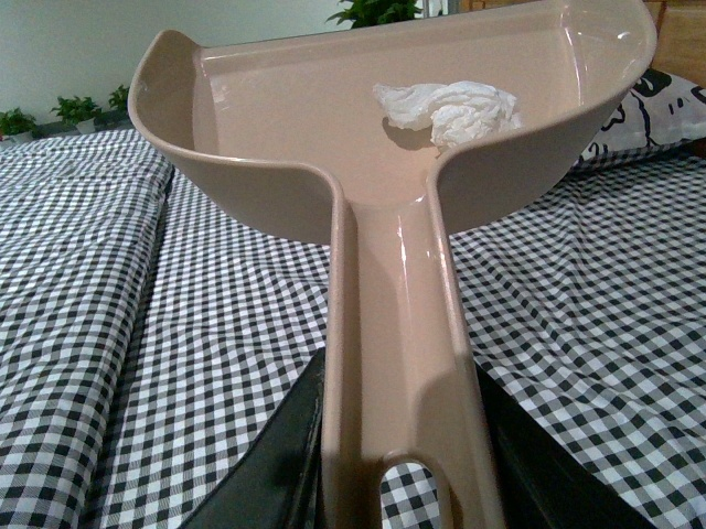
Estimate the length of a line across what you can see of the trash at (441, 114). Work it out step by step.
True size ≈ 6.1 cm
Opposite edges: (386, 117), (517, 112)
Apparent size = √((517 - 386)² + (117 - 112)²) = 131 px
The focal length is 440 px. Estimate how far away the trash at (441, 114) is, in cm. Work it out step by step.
Distance from the camera = focal length × true size / apparent size = 440 × 6.1 / 131 = 20.5 cm
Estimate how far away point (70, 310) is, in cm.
54.5
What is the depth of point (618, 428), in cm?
38.5
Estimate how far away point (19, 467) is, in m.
0.352
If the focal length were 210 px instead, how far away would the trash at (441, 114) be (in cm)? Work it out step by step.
Distance from the camera = focal length × true size / apparent size = 210 × 6.1 / 131 = 9.8 cm
